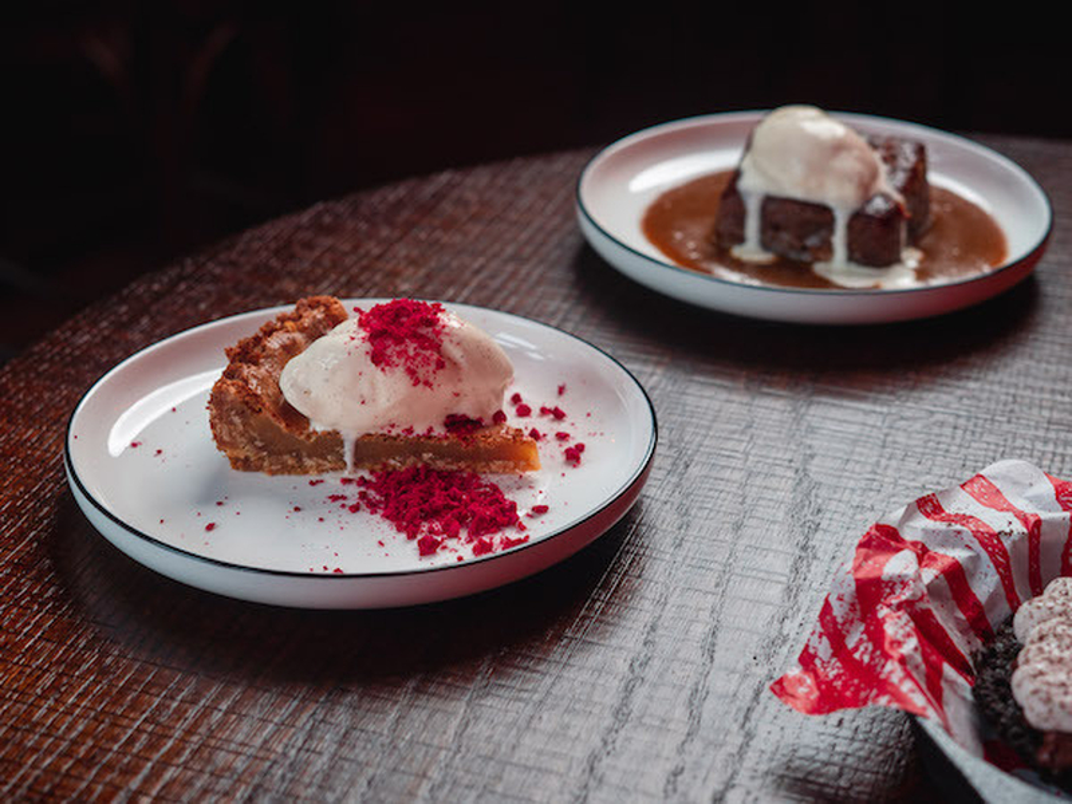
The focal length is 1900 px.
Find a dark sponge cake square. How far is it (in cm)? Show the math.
Position in the image: (816, 220)
Edges: (717, 239), (929, 196)
Apparent size = sqrt((929 - 717)^2 + (239 - 196)^2) = 216 px
Real size: about 9.6 cm
Depth = focal length * real size / apparent size = 1900 * 9.6 / 216 = 84.4 cm
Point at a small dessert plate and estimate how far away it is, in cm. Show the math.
Position in the image: (314, 516)
Edges: (73, 488), (647, 464)
Apparent size = sqrt((647 - 73)^2 + (488 - 464)^2) = 575 px
Real size: about 19.6 cm
Depth = focal length * real size / apparent size = 1900 * 19.6 / 575 = 64.8 cm
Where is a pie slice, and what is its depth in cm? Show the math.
Position in the image: (327, 449)
Edges: (215, 385), (536, 468)
Apparent size = sqrt((536 - 215)^2 + (468 - 385)^2) = 332 px
Real size: about 11.7 cm
Depth = focal length * real size / apparent size = 1900 * 11.7 / 332 = 67.0 cm
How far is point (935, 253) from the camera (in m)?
0.84
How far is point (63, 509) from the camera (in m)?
0.65
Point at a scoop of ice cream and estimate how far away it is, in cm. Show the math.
Position in the image: (397, 371)
Edges: (282, 382), (509, 363)
Apparent size = sqrt((509 - 282)^2 + (382 - 363)^2) = 228 px
Real size: about 8.0 cm
Depth = focal length * real size / apparent size = 1900 * 8.0 / 228 = 66.7 cm
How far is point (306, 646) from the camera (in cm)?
58.6
